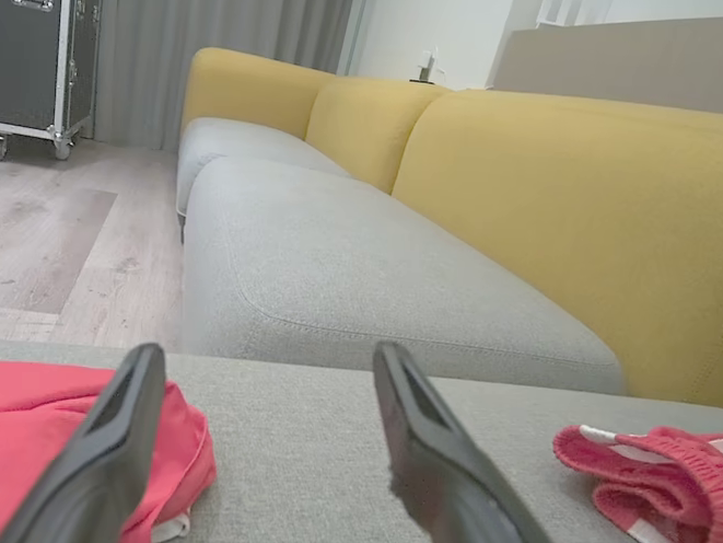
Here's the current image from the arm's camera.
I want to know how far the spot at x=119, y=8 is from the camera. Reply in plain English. It's roughly 3.052 m from the lens.
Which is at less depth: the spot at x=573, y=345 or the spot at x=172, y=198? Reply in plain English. the spot at x=573, y=345
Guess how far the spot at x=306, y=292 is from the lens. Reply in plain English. 0.642 m from the camera.
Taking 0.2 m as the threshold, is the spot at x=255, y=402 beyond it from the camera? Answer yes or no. yes
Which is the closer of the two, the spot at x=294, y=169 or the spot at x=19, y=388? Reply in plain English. I'd say the spot at x=19, y=388.
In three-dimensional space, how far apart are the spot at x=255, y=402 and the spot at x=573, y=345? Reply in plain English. It comes to 0.542 m.
